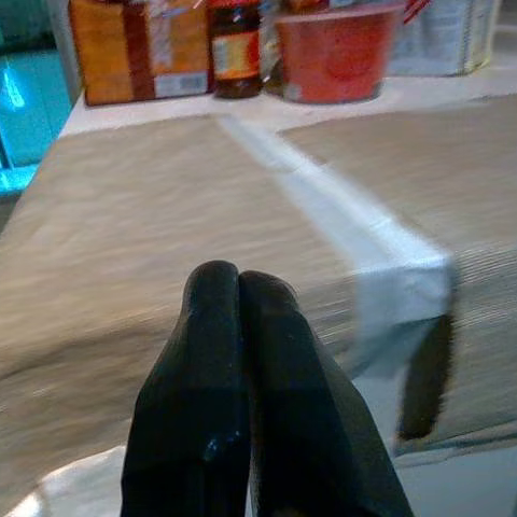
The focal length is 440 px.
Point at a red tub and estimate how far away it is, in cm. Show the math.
Position in the image: (334, 49)
Edges: (282, 62), (390, 49)
Size in pixels = sqrt((390 - 282)**2 + (62 - 49)**2) = 109 px
True size ~ 10.8 cm
Depth = focal length * true size / size in pixels = 440 * 10.8 / 109 = 43.6 cm
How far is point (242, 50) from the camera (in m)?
0.502
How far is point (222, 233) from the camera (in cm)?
23.7
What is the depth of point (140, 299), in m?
0.193
